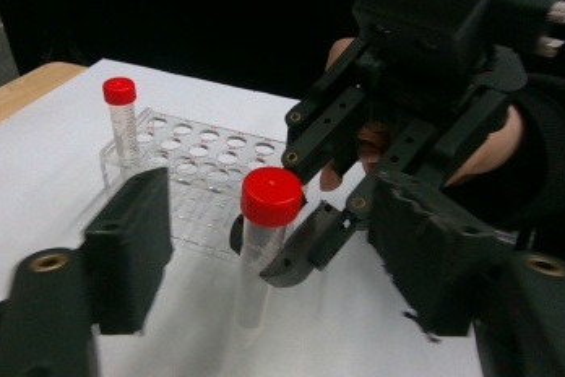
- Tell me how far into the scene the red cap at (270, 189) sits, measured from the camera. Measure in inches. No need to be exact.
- Depth: 5 in.
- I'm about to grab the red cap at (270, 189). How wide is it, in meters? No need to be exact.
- Around 0.02 m across.
